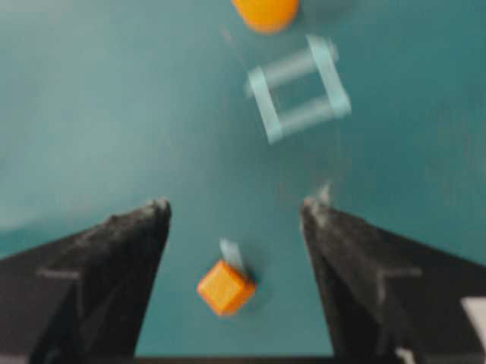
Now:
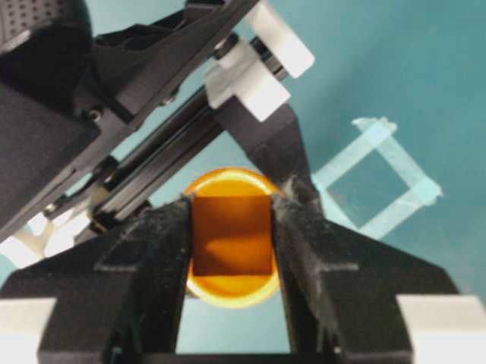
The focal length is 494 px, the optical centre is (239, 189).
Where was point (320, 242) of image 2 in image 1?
on the gripper
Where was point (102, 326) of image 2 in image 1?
on the gripper
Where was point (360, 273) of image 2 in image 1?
on the gripper
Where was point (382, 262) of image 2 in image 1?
on the gripper
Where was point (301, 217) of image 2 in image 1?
on the gripper
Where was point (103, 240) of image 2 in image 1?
on the gripper
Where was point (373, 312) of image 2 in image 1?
on the gripper
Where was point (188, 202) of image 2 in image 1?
on the gripper
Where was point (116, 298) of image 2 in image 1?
on the gripper
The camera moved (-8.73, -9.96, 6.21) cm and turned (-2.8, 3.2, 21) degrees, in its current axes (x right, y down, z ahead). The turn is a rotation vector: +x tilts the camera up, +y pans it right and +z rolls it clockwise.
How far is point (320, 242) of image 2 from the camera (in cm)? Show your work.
Match in image 1: it moves with the camera, so can't triangulate
Depth by eye ≈ 10.8 cm
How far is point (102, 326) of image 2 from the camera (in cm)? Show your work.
Match in image 1: it moves with the camera, so can't triangulate
Depth by eye ≈ 8.1 cm
